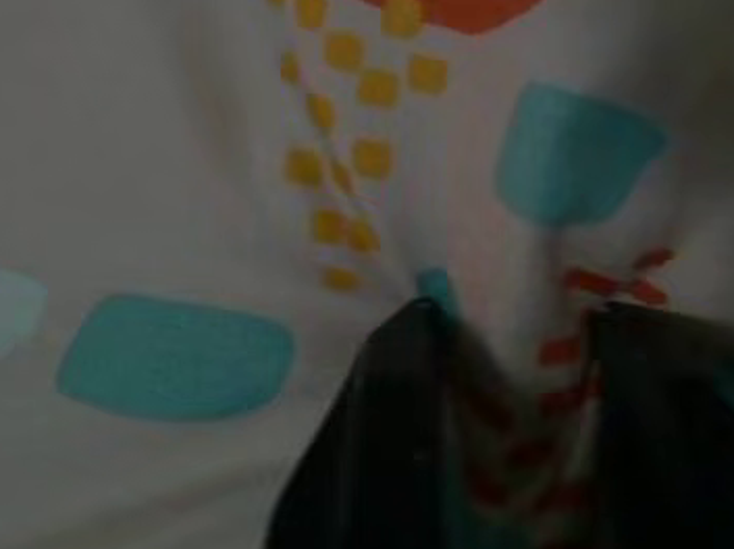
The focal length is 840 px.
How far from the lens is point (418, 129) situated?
8.9cm

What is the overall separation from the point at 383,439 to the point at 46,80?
63 millimetres

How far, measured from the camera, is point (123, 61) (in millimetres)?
102

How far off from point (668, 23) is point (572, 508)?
5.1 centimetres

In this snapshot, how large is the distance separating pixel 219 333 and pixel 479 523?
0.036 metres

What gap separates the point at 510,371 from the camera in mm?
89

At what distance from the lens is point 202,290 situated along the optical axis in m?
0.101

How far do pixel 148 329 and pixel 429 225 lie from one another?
36mm

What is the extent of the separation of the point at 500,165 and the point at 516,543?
0.040 meters

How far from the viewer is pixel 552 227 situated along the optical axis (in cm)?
8.4

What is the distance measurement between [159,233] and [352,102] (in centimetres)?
2.8

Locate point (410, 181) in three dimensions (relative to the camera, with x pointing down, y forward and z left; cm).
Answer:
(-1.0, 9.1, -0.5)

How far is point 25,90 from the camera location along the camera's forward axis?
0.343 feet

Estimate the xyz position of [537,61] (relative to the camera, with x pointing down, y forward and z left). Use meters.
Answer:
(-0.021, 0.081, -0.017)

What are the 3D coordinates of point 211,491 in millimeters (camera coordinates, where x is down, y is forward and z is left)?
(25, 100, 18)

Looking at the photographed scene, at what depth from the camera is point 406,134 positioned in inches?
3.55

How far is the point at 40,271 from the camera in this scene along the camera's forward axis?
10.5 cm

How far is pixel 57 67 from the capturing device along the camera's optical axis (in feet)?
0.340
